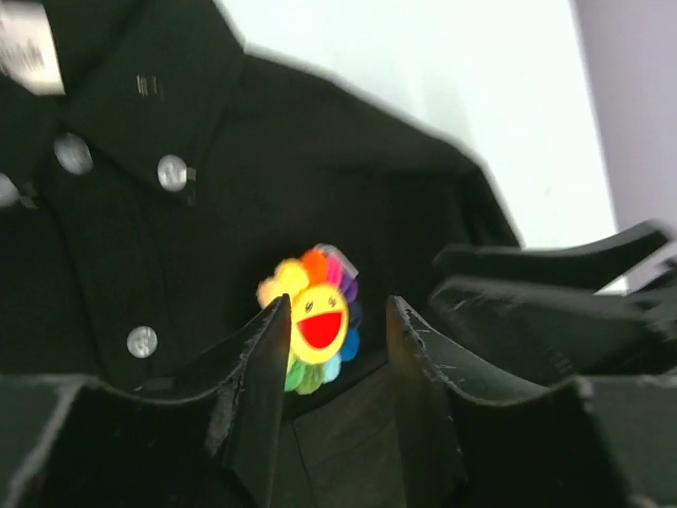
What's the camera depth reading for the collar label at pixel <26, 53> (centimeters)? 14.5
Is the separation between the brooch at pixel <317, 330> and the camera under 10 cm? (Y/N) N
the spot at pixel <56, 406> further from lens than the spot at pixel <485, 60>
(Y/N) N
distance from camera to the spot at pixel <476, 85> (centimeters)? 32.1
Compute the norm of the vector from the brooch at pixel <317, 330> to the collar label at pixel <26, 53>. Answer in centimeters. 15.8
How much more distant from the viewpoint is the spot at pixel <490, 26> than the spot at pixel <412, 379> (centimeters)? 24.5
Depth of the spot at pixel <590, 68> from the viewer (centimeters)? 51.7
